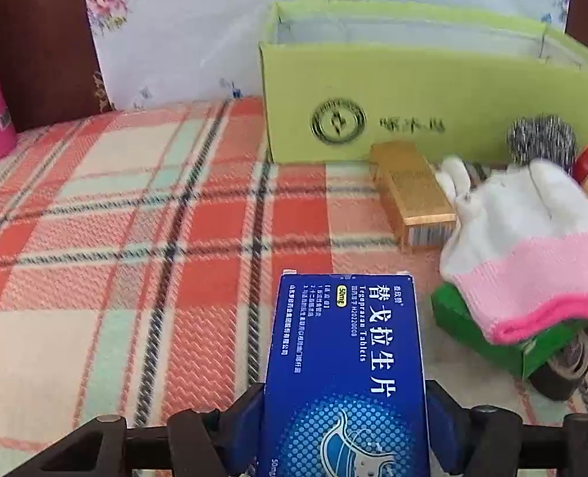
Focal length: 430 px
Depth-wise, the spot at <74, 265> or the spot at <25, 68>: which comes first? spot at <74, 265>
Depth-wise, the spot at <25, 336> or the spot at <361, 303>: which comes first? spot at <361, 303>
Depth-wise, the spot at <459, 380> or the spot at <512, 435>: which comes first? spot at <512, 435>
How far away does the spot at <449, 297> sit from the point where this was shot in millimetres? 184
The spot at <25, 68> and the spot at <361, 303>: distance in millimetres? 443
